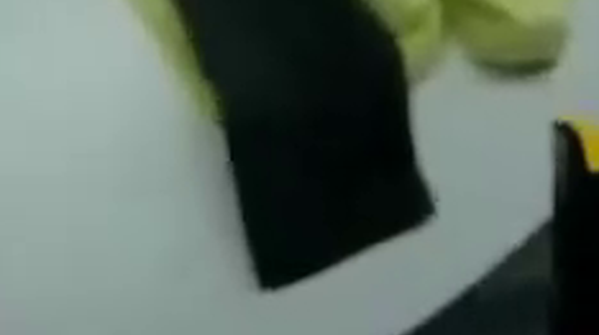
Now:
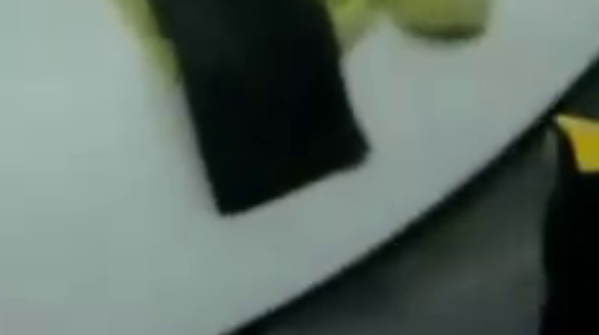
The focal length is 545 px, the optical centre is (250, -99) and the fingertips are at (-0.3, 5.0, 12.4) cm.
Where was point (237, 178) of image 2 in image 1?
[282, 247]
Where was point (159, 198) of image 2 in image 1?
[193, 263]
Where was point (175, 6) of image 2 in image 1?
[217, 34]
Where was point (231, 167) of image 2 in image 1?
[275, 234]
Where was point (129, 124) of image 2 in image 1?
[159, 167]
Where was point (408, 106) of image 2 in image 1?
[475, 153]
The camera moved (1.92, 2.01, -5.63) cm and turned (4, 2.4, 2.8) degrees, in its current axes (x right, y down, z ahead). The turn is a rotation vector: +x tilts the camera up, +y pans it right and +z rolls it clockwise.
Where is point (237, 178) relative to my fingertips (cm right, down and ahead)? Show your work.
In image 1: (282, 247)
Lens distortion: too large to triangulate
Depth: about 23.5 cm
Right of the camera: about -0.6 cm
Down from the camera: about 13.2 cm
Offset = (right, down, depth) - fingertips = (-0.6, 13.2, 23.5) - (-0.3, 5.0, 12.4) = (-0.3, 8.2, 11.1) cm
Between the fingers? no
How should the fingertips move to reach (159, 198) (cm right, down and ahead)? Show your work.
In image 1: (193, 263)
Lens distortion: too large to triangulate
Depth: about 22.5 cm
Right of the camera: about -4.2 cm
Down from the camera: about 13.9 cm
Offset = (right, down, depth) - fingertips = (-4.2, 13.9, 22.5) - (-0.3, 5.0, 12.4) = (-3.9, 8.9, 10.1) cm
Between the fingers? no
